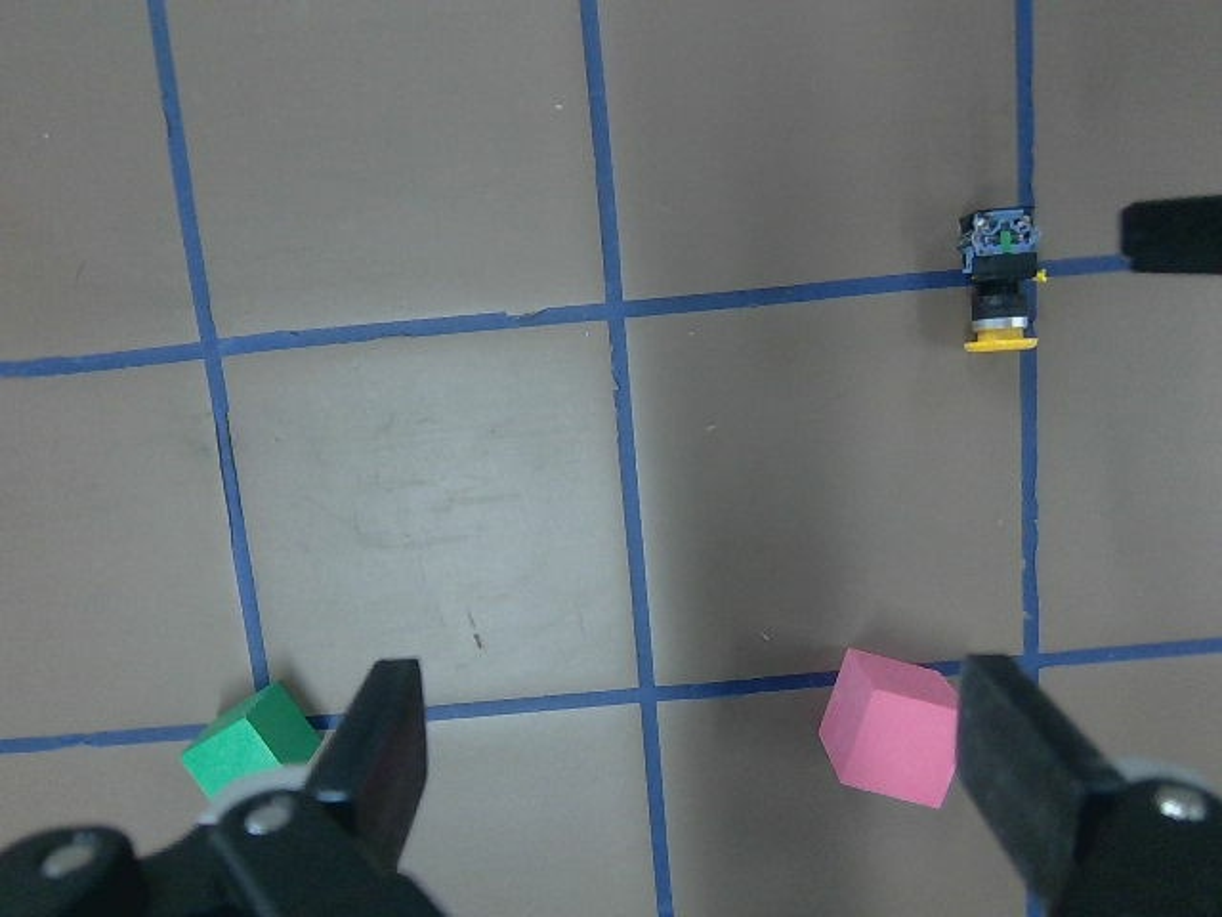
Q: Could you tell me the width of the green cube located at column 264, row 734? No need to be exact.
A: 4 centimeters
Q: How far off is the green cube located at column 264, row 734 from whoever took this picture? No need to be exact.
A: 52 centimeters
